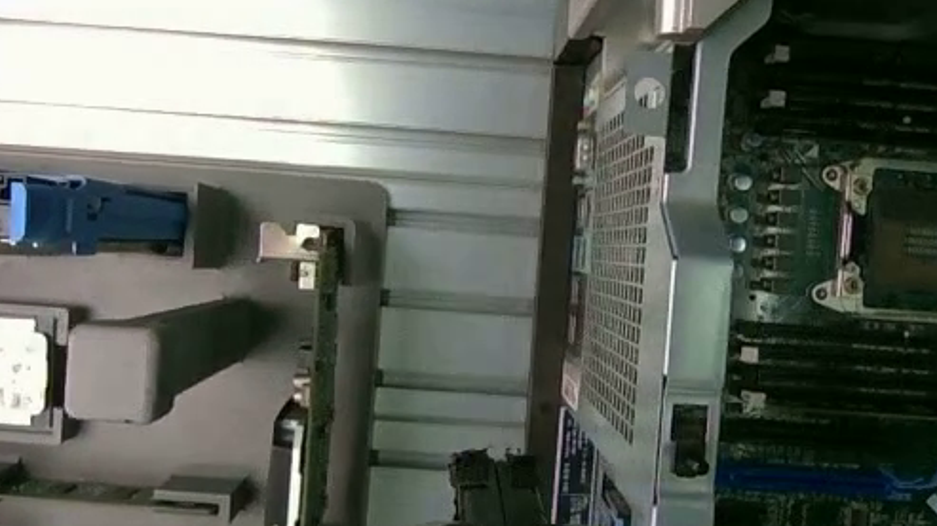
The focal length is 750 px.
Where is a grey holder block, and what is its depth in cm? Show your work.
Pixel: (128, 365)
Edges: (153, 313), (170, 409)
Size in the image = √((170 − 153)² + (409 − 313)²) = 97 px
True size ≈ 3.1 cm
Distance = focal length × true size / size in the image = 750 × 3.1 / 97 = 24.0 cm
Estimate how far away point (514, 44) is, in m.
0.362
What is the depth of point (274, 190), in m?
0.360
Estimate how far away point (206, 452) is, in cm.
36.2
